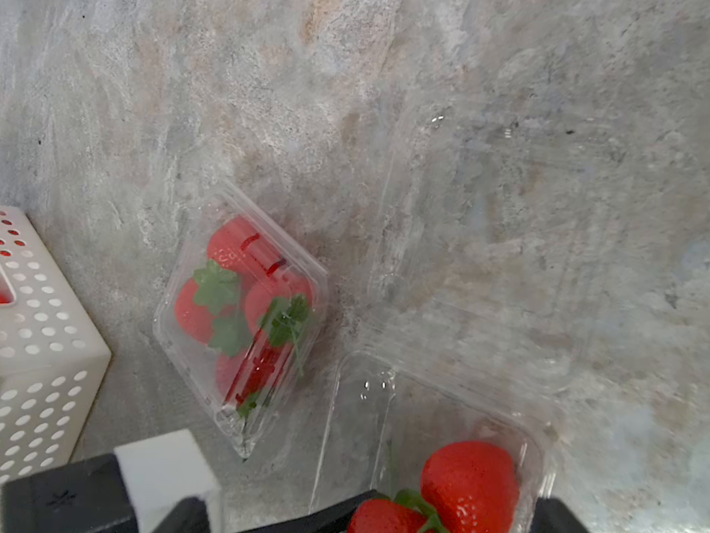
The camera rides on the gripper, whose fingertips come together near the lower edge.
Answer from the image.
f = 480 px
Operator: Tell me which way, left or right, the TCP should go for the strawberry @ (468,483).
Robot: right
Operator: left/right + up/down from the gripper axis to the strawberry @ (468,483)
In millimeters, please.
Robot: 35 right, 75 down
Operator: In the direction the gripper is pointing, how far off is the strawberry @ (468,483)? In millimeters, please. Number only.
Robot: 70
